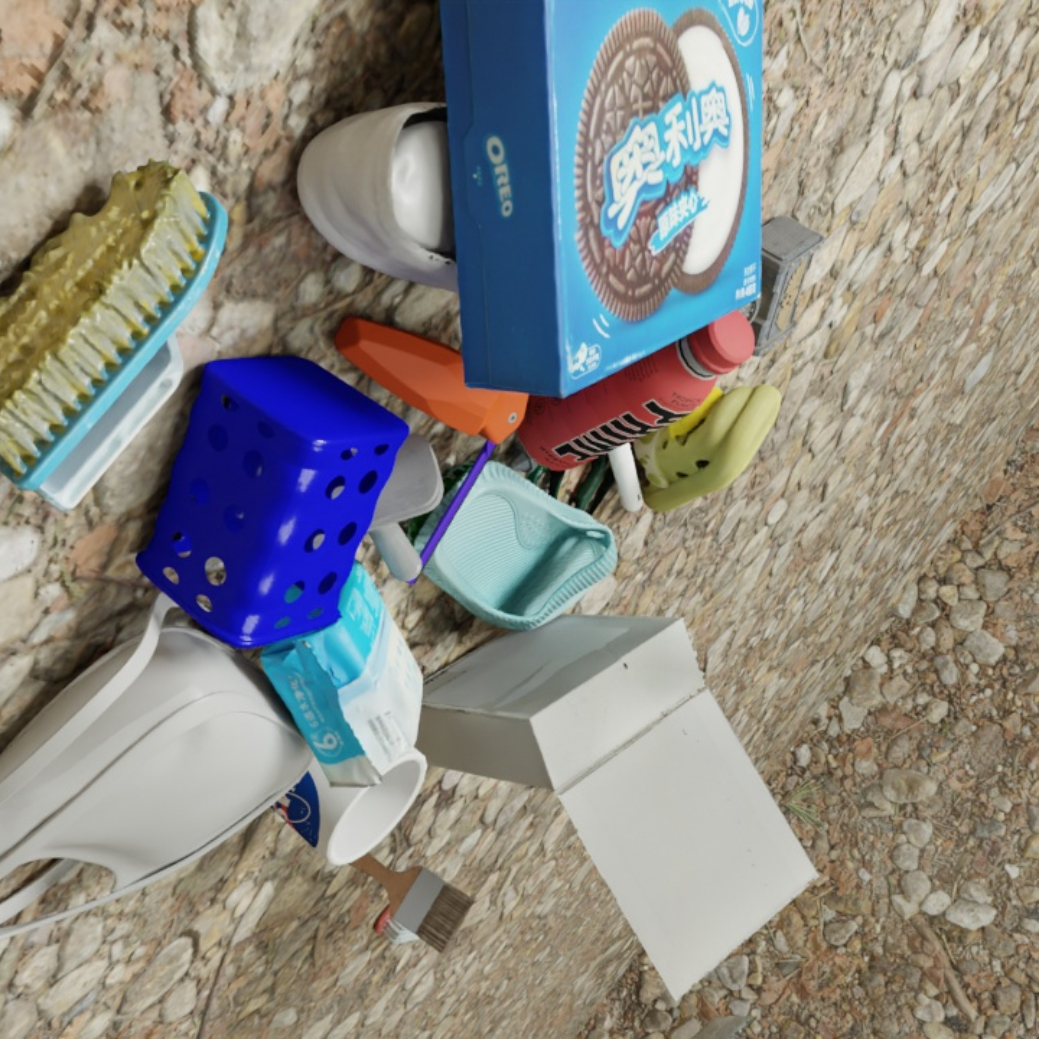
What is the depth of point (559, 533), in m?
1.050
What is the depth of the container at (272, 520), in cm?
64.7
